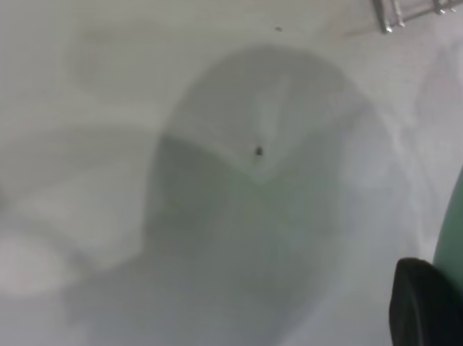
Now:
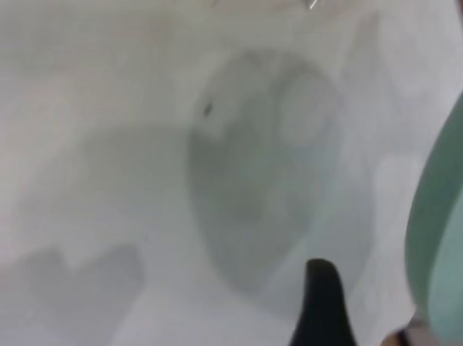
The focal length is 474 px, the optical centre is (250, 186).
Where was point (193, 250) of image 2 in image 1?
[231, 315]
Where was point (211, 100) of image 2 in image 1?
[260, 136]
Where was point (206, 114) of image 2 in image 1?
[254, 152]
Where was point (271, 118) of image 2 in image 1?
[329, 156]
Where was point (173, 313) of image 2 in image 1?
out of view
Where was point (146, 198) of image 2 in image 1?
[177, 253]
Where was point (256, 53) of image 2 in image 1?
[315, 83]
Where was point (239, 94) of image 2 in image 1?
[293, 129]
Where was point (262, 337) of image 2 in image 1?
out of view
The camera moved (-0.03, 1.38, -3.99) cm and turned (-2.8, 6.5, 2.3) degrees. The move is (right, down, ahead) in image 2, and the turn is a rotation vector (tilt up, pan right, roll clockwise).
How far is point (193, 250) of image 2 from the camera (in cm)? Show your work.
Same point in image 1: (231, 315)
Lens distortion: small
With the camera's turn undone = (231, 315) rotated by (2.8, -6.5, -2.3) degrees = (182, 293)
Parallax in y = 293 - 250 = 43 px
Pixels from centre = 293 - 186 = 107 px
Depth = (focal length · move down - pixels from centre · move ahead) / parallax = (474 · 1.38 - 107 · (-3.99)) / 43 = (654.12 - (-426.93)) / 43 = 1081.05 / 43 = 25.1 cm
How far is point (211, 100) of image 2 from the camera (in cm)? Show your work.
Same point in image 1: (260, 136)
Lens distortion: small
With the camera's turn undone = (260, 136) rotated by (2.8, -6.5, -2.3) degrees = (203, 113)
Parallax in y = 113 - 100 = 13 px
Pixels from centre = 113 - 186 = -73 px
Depth = (focal length · move down - pixels from centre · move ahead) / parallax = (474 · 1.38 - (-73) · (-3.99)) / 13 = (654.12 - 291.27) / 13 = 362.85 / 13 = 27.9 cm
